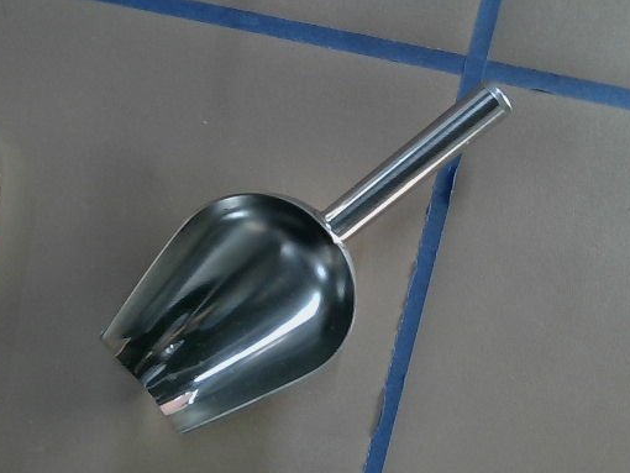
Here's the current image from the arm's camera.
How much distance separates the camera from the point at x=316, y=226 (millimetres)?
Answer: Roughly 267 mm
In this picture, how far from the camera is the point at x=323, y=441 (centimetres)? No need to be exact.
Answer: Roughly 32 cm
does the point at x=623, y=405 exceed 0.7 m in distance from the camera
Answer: No
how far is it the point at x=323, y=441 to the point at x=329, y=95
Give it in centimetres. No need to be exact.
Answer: Roughly 19 cm
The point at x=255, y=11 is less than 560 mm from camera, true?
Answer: Yes
